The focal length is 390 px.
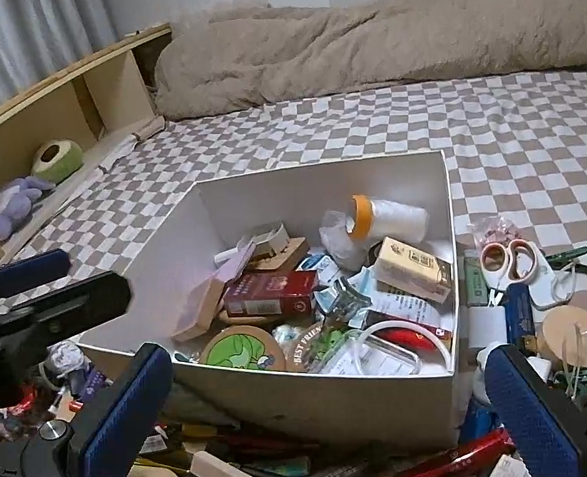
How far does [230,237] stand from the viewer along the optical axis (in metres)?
0.521

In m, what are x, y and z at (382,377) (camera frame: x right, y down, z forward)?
(0.046, 0.074, 0.191)

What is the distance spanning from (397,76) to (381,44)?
10.4 cm

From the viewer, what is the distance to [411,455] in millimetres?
238

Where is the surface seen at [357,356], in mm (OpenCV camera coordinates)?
(52, 98, 307)

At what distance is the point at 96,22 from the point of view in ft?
4.002

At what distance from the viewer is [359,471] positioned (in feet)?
0.761

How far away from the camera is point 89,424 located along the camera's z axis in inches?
2.90

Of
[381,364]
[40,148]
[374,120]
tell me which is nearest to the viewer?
[381,364]

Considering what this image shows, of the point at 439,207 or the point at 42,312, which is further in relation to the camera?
the point at 439,207

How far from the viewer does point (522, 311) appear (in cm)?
29.8

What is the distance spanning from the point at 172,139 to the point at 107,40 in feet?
2.435

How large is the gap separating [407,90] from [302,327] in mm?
722

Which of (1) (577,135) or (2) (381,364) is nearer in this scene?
(2) (381,364)

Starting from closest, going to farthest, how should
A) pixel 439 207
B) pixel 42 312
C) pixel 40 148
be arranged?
pixel 42 312
pixel 439 207
pixel 40 148

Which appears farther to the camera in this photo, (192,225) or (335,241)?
(192,225)

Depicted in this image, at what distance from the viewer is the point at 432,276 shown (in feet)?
1.090

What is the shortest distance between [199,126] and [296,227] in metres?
0.701

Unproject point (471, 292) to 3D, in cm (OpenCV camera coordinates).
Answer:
(17.3, 5.3, 34.6)

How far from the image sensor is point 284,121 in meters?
0.899

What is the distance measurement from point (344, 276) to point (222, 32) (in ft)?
3.091

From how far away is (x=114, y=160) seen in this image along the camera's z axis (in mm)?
969

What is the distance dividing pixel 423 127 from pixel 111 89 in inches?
40.55
